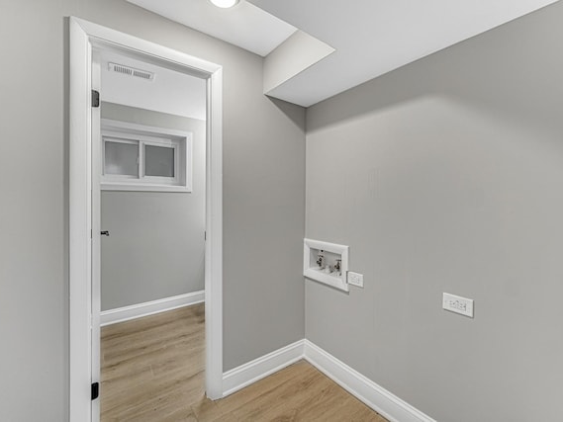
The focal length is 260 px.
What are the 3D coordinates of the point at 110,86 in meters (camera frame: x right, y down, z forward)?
(-1.64, -1.20, 2.51)

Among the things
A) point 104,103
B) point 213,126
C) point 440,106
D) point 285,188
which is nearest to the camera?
point 440,106

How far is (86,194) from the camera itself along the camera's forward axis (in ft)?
4.35

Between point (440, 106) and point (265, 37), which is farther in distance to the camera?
point (265, 37)

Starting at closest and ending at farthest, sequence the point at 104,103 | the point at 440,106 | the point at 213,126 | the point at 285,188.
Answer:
the point at 440,106
the point at 213,126
the point at 285,188
the point at 104,103

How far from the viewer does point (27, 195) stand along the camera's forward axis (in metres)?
1.21

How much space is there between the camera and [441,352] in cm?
136

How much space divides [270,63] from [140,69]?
1139 mm

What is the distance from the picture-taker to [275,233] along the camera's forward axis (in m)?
2.06

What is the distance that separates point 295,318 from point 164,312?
1.85 meters

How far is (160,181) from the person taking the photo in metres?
3.46

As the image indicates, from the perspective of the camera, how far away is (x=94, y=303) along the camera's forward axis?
138 cm

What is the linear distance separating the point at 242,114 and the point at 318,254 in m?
1.28

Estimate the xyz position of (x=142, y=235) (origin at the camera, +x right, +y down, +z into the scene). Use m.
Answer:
(-1.64, 0.29, 3.09)

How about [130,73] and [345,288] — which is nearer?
[345,288]

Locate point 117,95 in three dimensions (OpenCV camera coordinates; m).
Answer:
(-1.70, -1.20, 2.71)

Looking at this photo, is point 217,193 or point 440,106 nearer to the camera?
point 440,106

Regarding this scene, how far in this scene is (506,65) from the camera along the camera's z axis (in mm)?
1145

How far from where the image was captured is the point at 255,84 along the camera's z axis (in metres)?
1.94

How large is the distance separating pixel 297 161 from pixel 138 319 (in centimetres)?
255

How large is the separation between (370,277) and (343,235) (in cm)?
35

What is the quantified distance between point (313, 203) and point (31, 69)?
1.81 m

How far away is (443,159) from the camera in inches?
53.7
